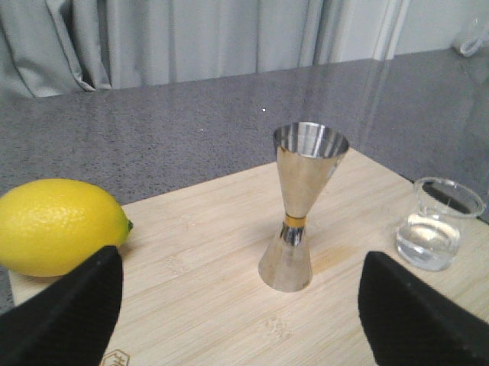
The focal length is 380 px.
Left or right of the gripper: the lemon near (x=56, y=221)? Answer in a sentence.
To line up with the lemon near (x=56, y=221), the gripper must shift left.
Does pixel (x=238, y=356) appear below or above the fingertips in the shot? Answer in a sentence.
In the shot, pixel (x=238, y=356) is below the fingertips.
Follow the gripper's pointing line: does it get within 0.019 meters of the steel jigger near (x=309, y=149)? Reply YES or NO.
NO.
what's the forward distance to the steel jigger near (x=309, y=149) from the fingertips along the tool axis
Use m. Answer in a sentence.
The forward offset of the steel jigger near (x=309, y=149) from the gripper's fingertips along the tool axis is 0.135 meters.
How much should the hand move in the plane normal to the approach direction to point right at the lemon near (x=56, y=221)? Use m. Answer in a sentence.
It's 0.116 meters to the left and 0.044 meters down in the gripper's frame.
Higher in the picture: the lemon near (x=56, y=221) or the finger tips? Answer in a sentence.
In the picture, the lemon near (x=56, y=221) appears higher than the finger tips.
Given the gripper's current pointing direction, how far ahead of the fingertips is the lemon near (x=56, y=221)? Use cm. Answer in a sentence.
To be level with the lemon near (x=56, y=221), the gripper must still advance 11.6 centimeters.
